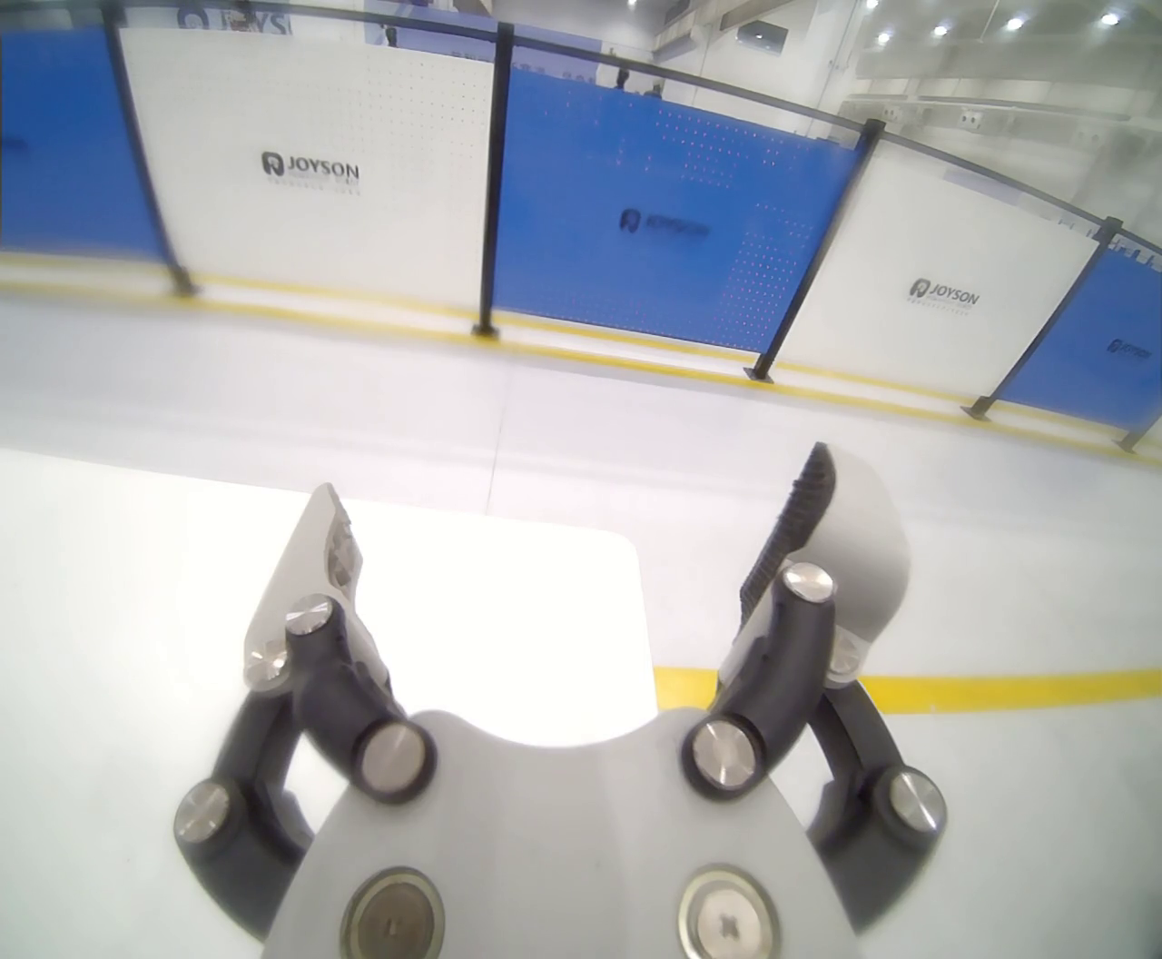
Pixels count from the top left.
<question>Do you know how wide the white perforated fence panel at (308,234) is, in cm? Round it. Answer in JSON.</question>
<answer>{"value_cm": 101}</answer>
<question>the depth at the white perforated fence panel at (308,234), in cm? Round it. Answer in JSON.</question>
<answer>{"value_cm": 191}</answer>
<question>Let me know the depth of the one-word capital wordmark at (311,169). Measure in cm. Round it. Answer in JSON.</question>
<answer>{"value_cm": 174}</answer>
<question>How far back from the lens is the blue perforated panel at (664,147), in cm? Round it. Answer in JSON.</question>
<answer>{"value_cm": 169}</answer>
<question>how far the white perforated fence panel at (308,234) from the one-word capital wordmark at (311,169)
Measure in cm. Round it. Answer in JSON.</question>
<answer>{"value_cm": 28}</answer>
